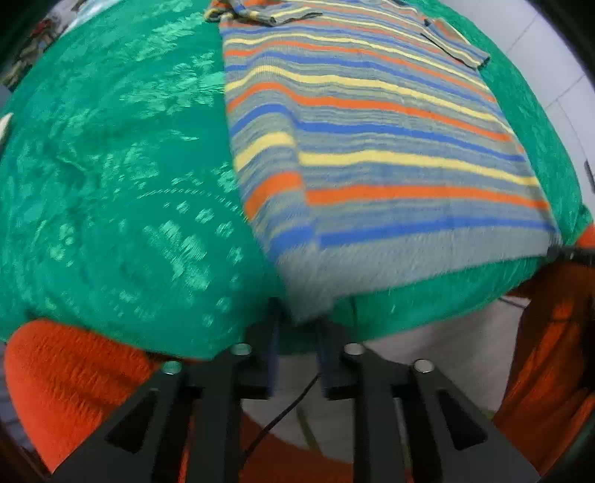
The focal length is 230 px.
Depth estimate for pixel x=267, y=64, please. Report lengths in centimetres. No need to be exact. Approx. 13 centimetres
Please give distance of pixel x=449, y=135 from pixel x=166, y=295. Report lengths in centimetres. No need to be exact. Approx. 24 centimetres
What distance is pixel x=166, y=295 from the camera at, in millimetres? Approx. 111 millimetres
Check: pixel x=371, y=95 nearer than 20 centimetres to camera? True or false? True
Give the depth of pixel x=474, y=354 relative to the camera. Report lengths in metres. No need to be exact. Approx. 0.71 metres
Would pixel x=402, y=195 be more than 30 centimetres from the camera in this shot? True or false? False
